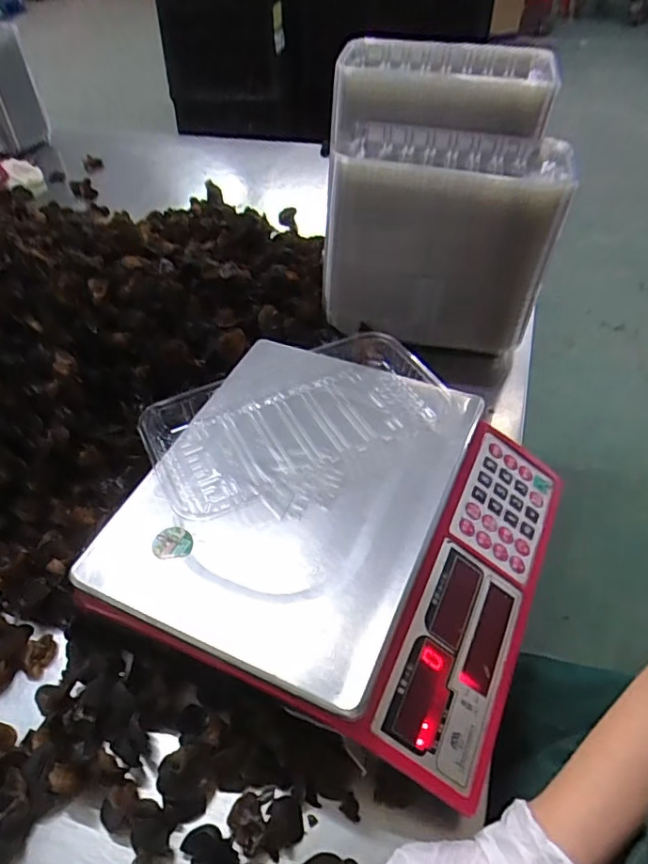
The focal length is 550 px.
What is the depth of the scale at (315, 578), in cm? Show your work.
Endpoints: (75, 562), (485, 784)
Physical size ≈ 37.5 cm
Apparent size = √((485 - 75)² + (784 - 562)²) = 466 px
Distance = focal length · physical size / apparent size = 550 · 37.5 / 466 = 44.3 cm
